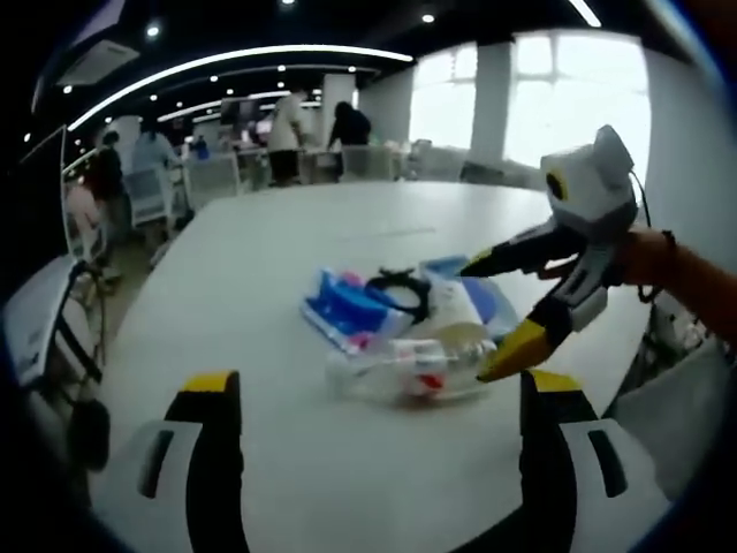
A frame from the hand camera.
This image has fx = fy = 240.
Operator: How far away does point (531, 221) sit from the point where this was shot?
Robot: 81.8 centimeters
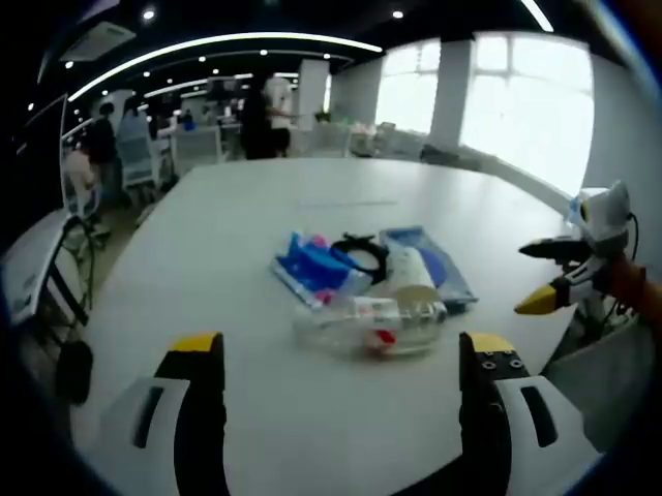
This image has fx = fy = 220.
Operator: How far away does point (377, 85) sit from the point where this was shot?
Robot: 374.5 centimeters
